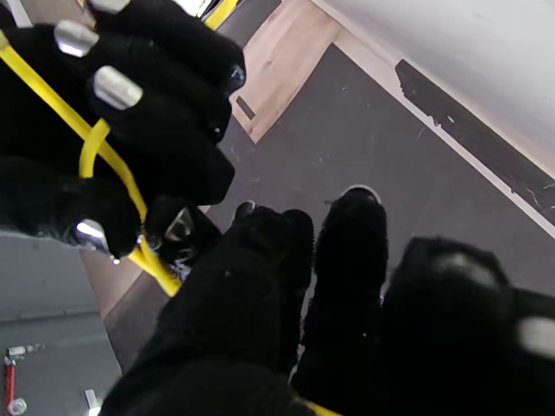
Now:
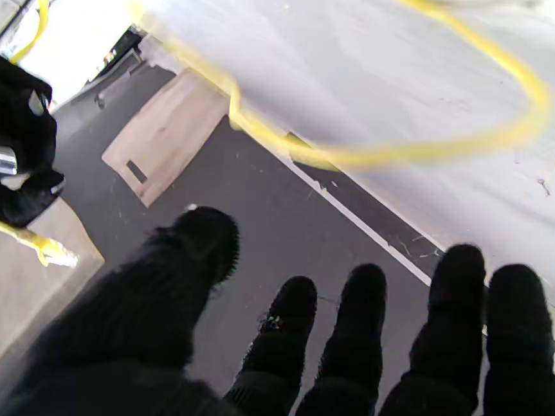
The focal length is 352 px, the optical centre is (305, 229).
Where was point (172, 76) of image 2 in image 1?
[278, 3]
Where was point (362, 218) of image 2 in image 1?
[482, 159]
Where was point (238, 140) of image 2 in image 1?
[345, 71]
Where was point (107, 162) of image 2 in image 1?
hidden
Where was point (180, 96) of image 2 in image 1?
[285, 25]
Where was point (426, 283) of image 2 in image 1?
[554, 238]
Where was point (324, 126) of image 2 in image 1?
[448, 51]
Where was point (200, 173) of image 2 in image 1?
[305, 108]
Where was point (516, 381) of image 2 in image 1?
on the gripper
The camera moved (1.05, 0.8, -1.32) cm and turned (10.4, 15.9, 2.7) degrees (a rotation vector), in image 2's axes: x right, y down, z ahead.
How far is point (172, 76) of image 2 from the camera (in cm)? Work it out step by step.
Match in image 1: (278, 3)
Lens distortion: small
Without the rotation = (278, 3) rotated by (-10.4, -15.9, -2.7) degrees = (173, 78)
Parallax in y = 78 - 76 = 2 px, too small to triangulate
Depth by eye ≈ 91.3 cm
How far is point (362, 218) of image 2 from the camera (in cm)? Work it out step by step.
Match in image 1: (482, 159)
Lens distortion: small
Without the rotation = (482, 159) rotated by (-10.4, -15.9, -2.7) degrees = (368, 222)
Parallax in x = 368 - 362 = 6 px, too small to triangulate
Depth by eye ≈ 65.9 cm
